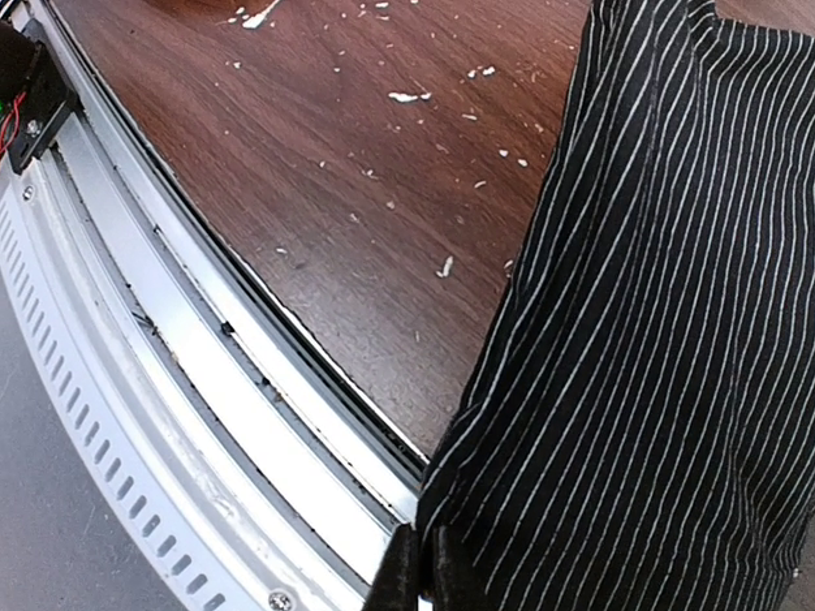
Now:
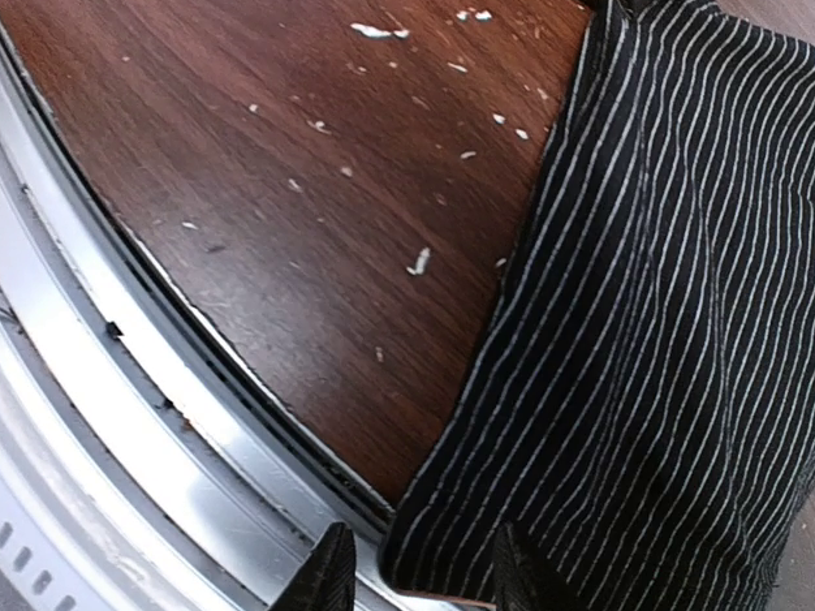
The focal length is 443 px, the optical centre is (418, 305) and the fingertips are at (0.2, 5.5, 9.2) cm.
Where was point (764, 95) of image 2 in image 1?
[766, 90]
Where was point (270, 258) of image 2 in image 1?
[338, 270]
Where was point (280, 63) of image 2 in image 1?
[339, 129]
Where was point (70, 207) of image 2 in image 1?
[193, 242]
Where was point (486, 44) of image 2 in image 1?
[491, 95]
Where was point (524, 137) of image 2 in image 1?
[524, 165]
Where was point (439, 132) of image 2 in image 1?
[457, 169]
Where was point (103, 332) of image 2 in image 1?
[219, 330]
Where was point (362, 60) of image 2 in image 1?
[398, 121]
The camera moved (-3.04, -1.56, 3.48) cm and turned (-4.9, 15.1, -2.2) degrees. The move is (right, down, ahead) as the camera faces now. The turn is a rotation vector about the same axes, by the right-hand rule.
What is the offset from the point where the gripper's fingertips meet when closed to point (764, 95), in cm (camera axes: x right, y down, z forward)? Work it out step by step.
Same point in image 1: (766, 90)
Lens distortion: too large to triangulate
Depth by eye: about 12.8 cm
Right of the camera: about 14.2 cm
Down from the camera: about -8.6 cm
Offset = (right, down, depth) - fingertips = (14.2, -8.6, 12.8) - (0.2, 5.5, 9.2) = (14.0, -14.1, 3.6) cm
Between the fingers? no
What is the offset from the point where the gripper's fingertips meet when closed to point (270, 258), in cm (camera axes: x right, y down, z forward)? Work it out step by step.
Same point in image 1: (338, 270)
Lens distortion: too large to triangulate
Depth by eye: about 11.2 cm
Right of the camera: about -3.9 cm
Down from the camera: about -1.2 cm
Offset = (right, down, depth) - fingertips = (-3.9, -1.2, 11.2) - (0.2, 5.5, 9.2) = (-4.1, -6.7, 2.0) cm
Between the fingers? no
